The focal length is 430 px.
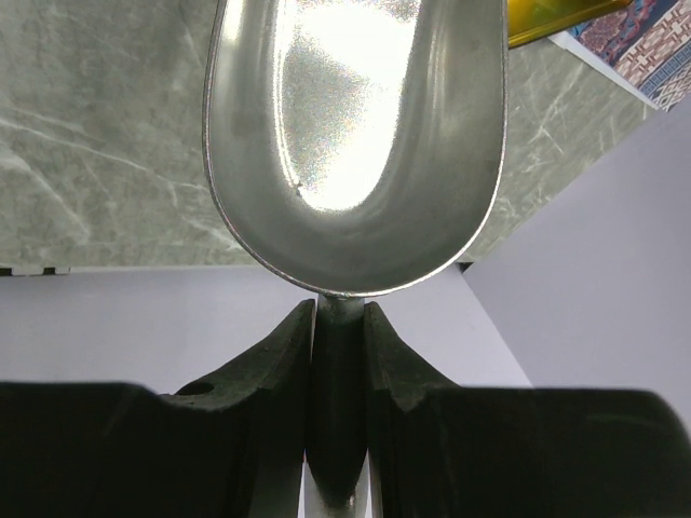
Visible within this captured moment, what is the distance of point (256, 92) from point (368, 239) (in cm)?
5.1

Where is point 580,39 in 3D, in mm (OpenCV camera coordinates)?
(206, -198, 382)

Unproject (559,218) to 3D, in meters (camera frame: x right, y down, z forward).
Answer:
(0.330, -0.061, 0.675)

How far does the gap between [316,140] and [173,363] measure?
350 millimetres

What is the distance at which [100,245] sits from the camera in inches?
13.54

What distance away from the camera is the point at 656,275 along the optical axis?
1.899 feet

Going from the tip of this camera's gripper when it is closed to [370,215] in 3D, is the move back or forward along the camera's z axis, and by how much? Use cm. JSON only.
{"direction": "back", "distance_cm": 2.1}

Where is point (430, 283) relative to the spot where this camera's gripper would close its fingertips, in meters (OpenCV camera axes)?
(0.135, 0.027, 0.573)

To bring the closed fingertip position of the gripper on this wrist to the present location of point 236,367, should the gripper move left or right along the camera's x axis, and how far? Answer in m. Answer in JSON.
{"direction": "left", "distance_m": 0.017}

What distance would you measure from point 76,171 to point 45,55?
0.081 metres

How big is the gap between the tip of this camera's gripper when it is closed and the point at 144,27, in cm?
19.5

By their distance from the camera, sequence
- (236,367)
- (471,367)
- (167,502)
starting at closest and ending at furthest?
1. (167,502)
2. (236,367)
3. (471,367)

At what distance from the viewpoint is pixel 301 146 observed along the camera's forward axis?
12.3cm

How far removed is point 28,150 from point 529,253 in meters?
0.671

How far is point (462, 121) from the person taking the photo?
0.122 m

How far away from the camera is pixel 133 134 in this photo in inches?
10.85

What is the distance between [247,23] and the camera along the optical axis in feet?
0.357

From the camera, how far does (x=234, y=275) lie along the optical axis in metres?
0.460

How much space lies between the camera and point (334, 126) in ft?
0.410

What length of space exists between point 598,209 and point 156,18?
2.073ft

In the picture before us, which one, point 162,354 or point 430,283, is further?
point 430,283

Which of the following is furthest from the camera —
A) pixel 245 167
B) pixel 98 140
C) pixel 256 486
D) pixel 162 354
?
pixel 162 354

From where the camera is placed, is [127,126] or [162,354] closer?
[127,126]

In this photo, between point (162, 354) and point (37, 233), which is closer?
point (37, 233)

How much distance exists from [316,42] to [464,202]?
0.201ft

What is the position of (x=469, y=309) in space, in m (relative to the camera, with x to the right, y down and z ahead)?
(0.200, 0.091, 0.734)

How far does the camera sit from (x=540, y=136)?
0.498m
